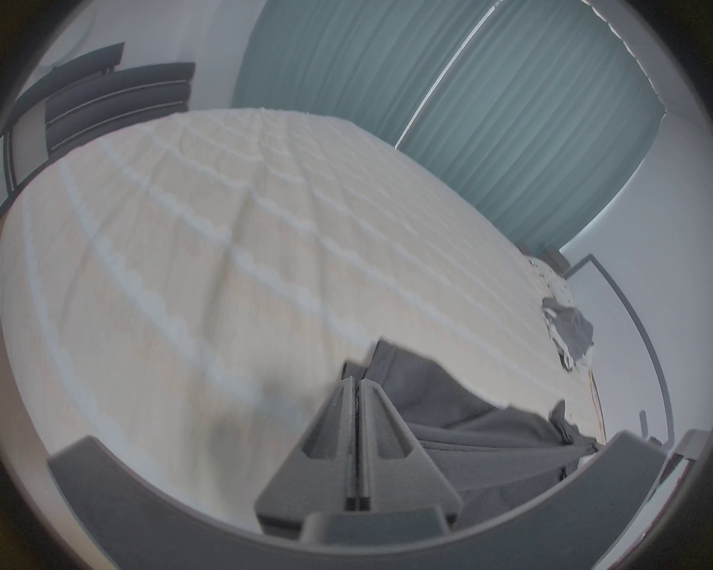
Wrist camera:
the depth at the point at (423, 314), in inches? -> About 8.3 in from the camera.
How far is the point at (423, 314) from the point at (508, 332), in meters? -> About 0.234 m apart.
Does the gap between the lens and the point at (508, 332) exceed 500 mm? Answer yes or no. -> no
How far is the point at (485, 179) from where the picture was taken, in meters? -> It's about 1.173 m away.
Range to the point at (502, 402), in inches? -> It's about 7.4 in away.
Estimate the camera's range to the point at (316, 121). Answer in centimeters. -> Its depth is about 57.8 cm.
